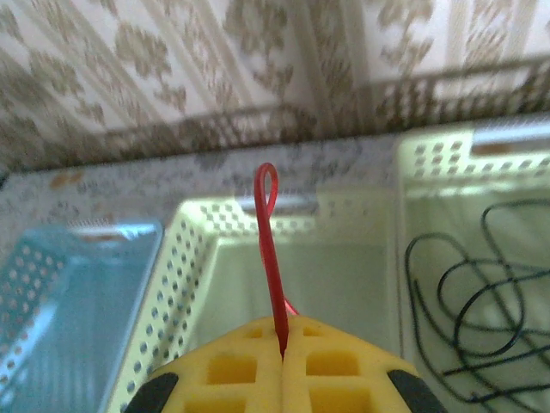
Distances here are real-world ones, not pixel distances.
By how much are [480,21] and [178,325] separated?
0.399 metres

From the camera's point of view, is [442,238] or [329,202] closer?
[329,202]

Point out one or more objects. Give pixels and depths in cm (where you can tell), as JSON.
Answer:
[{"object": "red cable", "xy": [268, 232]}, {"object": "yellow basket", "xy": [185, 284], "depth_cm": 33.9}, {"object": "black cable", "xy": [468, 301]}]

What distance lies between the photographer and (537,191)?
0.313 meters

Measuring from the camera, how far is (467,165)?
0.308 metres

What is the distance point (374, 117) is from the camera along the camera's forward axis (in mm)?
410

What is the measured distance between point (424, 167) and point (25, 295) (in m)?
0.469

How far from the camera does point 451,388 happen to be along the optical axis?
10.10 inches

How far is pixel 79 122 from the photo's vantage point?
50.3 centimetres

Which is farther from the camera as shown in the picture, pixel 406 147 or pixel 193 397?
pixel 406 147

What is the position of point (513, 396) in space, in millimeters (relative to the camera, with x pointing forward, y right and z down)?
(243, 172, 139)

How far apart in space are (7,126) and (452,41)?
0.647m

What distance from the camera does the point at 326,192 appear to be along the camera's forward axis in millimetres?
291

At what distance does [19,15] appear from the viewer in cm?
36.5

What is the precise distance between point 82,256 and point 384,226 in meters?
0.382

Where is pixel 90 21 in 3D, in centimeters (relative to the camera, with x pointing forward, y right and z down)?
(35.8, -20.2, -19.9)

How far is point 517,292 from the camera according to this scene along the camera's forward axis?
0.276 metres

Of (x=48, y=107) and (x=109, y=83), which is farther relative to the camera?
(x=48, y=107)
